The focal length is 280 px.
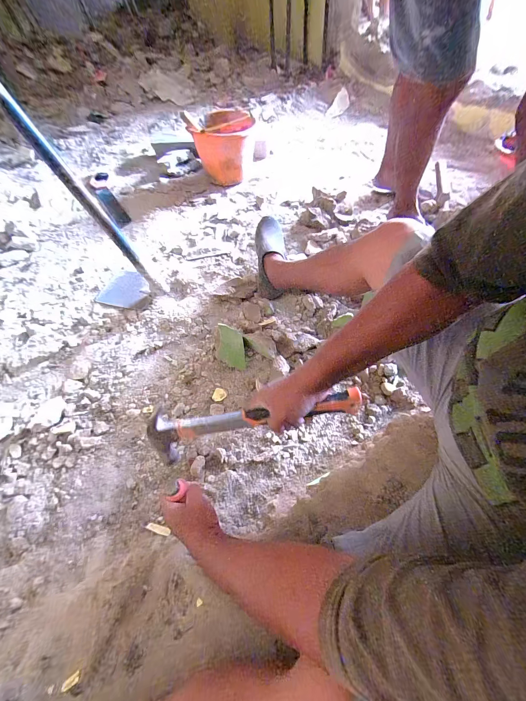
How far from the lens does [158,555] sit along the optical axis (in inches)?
19.87

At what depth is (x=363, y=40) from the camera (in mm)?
1713

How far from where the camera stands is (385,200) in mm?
1155

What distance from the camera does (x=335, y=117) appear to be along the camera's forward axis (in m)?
1.632

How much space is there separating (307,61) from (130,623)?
282.8 centimetres

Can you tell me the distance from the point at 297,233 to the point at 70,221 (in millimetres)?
1021

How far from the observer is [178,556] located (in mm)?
493

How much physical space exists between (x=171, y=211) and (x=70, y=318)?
2.017ft

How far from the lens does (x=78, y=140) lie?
167.8 centimetres

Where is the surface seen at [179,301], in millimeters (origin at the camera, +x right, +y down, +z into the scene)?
(-277, -162, 948)

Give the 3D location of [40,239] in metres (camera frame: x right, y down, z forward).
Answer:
(-0.942, -0.472, 1.208)

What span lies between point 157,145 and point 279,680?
1898mm

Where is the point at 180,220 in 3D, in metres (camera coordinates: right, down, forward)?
(-0.345, -0.546, 1.197)

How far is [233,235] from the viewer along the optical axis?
109.3cm

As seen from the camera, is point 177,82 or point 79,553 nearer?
point 79,553

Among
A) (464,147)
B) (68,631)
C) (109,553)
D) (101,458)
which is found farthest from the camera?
(464,147)

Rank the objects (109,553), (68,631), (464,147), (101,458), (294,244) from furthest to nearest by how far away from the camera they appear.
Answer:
(464,147) > (294,244) > (101,458) > (109,553) > (68,631)

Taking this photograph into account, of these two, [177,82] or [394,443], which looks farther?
[177,82]

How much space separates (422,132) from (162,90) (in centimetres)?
181.9

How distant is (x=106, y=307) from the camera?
3.151ft

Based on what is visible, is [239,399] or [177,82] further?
[177,82]

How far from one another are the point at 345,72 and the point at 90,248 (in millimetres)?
1853

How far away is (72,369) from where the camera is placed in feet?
2.747
